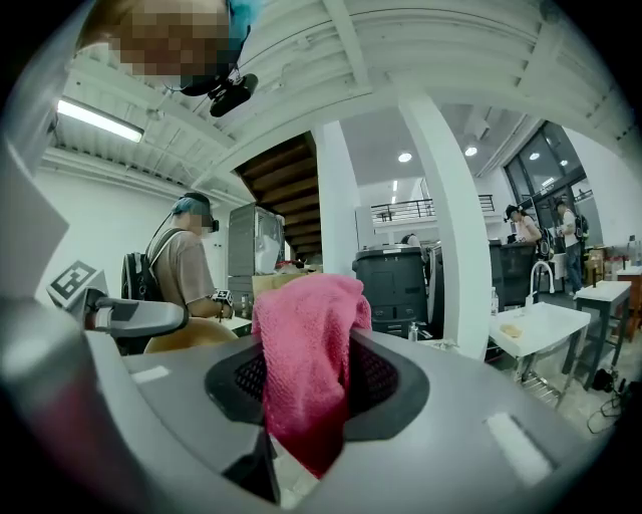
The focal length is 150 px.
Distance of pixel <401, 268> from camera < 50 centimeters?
no
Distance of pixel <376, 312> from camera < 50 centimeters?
no
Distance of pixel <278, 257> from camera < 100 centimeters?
no
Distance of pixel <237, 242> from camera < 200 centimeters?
yes
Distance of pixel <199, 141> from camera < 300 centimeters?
yes
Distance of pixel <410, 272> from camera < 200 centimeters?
yes
